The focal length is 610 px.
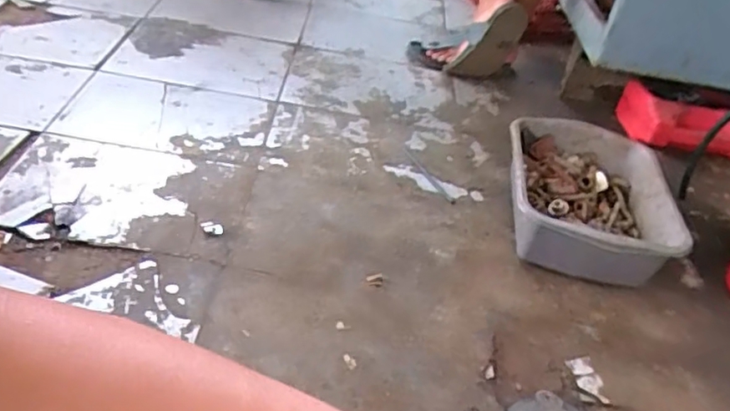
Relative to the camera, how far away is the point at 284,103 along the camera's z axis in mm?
1218

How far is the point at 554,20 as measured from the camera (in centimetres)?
144.4

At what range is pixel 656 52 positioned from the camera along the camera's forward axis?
3.688 ft

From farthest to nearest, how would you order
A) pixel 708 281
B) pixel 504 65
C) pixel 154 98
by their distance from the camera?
1. pixel 504 65
2. pixel 154 98
3. pixel 708 281

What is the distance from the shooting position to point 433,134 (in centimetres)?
122.5

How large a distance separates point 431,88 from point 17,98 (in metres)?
0.818

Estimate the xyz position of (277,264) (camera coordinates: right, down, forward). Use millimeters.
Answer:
(-130, 87, 905)

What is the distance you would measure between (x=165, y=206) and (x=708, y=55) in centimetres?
98.0

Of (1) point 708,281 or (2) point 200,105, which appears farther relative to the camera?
(2) point 200,105

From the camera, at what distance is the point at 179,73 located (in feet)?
3.994

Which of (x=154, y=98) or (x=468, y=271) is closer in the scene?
(x=468, y=271)

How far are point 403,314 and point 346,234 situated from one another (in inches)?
6.68

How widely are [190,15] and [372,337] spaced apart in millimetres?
916

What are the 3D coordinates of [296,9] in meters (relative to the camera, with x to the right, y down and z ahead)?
(-0.164, -0.471, 1.448)

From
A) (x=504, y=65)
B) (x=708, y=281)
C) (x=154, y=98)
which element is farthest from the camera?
(x=504, y=65)

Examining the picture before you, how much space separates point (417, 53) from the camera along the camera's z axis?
1.378 meters

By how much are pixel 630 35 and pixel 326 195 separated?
0.596 m

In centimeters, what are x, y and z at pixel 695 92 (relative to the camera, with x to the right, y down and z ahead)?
(60.9, -21.1, 117.9)

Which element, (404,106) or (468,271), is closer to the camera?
(468,271)

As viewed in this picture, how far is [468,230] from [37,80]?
84.2cm

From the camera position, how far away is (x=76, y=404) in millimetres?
187

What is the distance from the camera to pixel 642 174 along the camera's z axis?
1044 mm

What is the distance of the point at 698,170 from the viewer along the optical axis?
124.6 centimetres
